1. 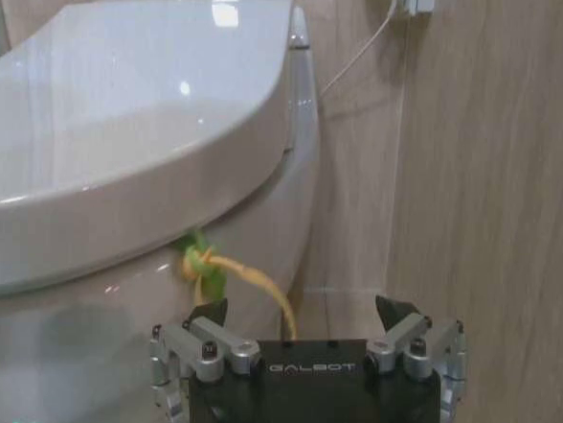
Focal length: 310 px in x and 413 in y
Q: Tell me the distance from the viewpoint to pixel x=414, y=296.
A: 24.7 inches
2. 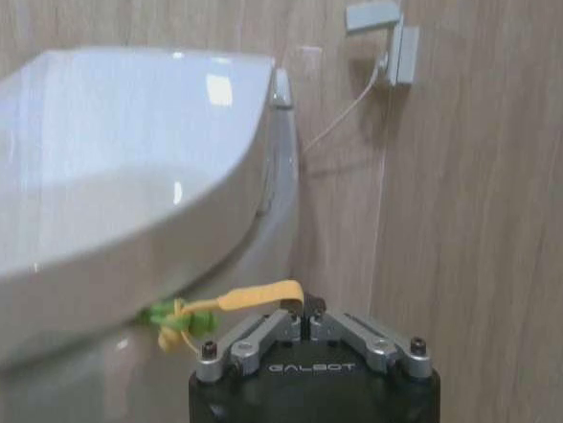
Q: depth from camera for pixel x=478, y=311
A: 13.9 inches
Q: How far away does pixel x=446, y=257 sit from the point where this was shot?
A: 17.2 inches
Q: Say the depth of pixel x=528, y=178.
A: 11.5 inches
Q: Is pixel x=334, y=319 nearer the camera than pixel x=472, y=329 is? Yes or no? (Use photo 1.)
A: No
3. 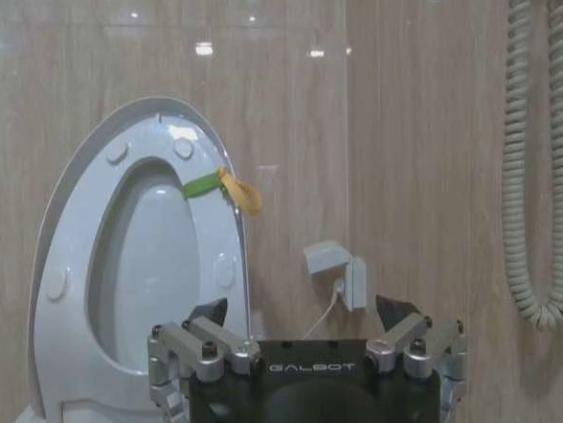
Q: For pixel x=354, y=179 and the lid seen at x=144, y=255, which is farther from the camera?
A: Pixel x=354, y=179
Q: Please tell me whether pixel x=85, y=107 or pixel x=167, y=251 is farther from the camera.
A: Pixel x=85, y=107
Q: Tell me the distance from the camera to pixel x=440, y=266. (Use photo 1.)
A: 20.7 inches
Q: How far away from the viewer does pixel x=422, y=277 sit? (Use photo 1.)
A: 23.4 inches
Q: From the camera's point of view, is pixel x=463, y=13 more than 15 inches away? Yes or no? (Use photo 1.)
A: Yes
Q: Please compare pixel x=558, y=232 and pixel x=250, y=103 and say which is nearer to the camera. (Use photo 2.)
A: Pixel x=558, y=232
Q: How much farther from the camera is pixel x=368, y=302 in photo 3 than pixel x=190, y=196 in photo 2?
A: 20.3 inches
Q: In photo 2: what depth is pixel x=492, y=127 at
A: 13.9 inches
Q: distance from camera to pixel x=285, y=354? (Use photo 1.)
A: 5.1 inches
